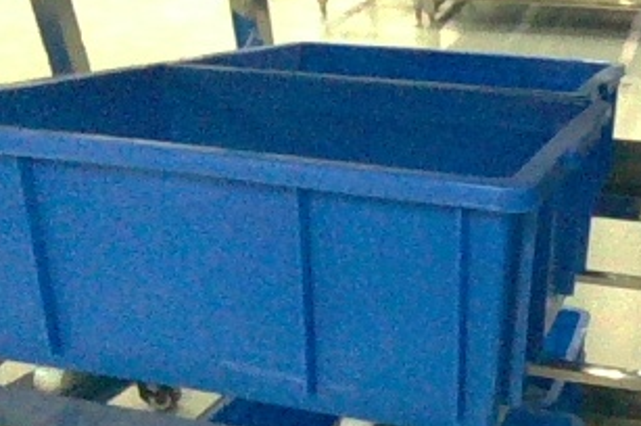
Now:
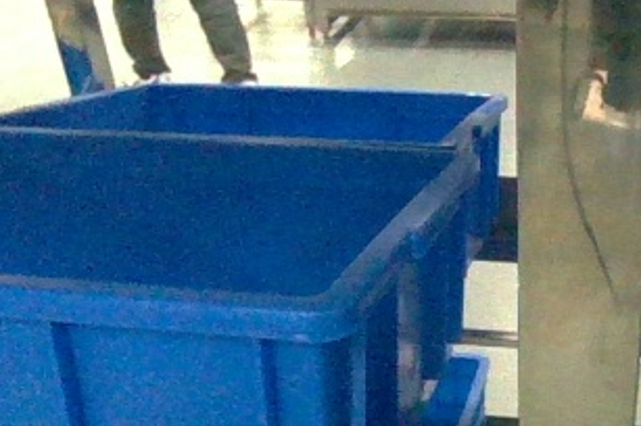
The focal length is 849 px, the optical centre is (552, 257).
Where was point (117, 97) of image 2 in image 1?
[279, 50]
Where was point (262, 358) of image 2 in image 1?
[460, 224]
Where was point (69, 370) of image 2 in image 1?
[305, 230]
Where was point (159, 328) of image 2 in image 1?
[384, 195]
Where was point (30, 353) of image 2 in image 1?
[276, 215]
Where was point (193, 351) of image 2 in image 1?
[405, 218]
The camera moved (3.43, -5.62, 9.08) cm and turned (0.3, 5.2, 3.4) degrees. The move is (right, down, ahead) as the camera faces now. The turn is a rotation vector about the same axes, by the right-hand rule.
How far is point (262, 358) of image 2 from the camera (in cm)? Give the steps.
Match in image 1: (460, 224)
Lens distortion: small
With the camera's turn undone = (460, 224) rotated by (-0.3, -5.2, -3.4) degrees = (379, 236)
Shift in y = 236 - 358 = -122 px
Pixels from centre = 236 - 257 = -21 px
Depth = (focal length * move down - pixels from centre * move ahead) / shift = (849 * (-5.62) - (-21) * 9.08) / (-122) = (-4771.38 - (-190.68)) / (-122) = -4580.7 / (-122) = 37.5 cm
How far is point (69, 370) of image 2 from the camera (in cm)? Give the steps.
Match in image 1: (305, 230)
Lens distortion: small
With the camera's turn undone = (305, 230) rotated by (-0.3, -5.2, -3.4) degrees = (218, 251)
Shift in x = 218 - 69 = 149 px
Pixels from centre = 218 - 552 = -334 px
Depth = (focal length * move right - pixels from centre * move ahead) / shift = (849 * 3.43 - (-334) * 9.08) / 149 = (2912.07 - (-3032.72)) / 149 = 5944.79 / 149 = 39.9 cm
